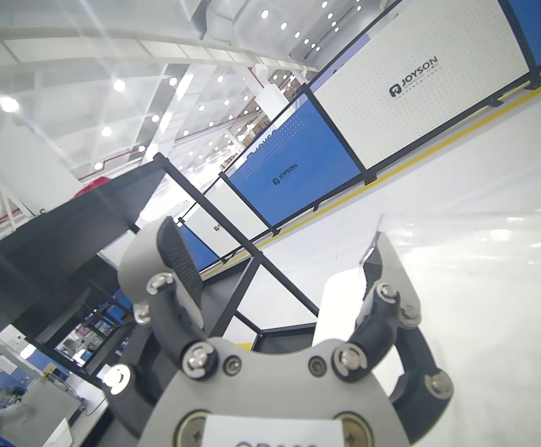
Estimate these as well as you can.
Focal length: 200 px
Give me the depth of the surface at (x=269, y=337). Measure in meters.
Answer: roughly 0.813 m
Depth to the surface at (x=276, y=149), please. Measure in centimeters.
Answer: roughly 226.6 cm
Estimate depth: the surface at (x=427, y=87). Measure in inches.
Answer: roughly 61.8 in
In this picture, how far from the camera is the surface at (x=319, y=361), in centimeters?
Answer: roughly 6.0 cm
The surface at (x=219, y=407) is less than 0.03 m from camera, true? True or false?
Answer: false
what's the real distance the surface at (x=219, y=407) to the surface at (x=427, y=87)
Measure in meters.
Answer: roughly 2.298 m
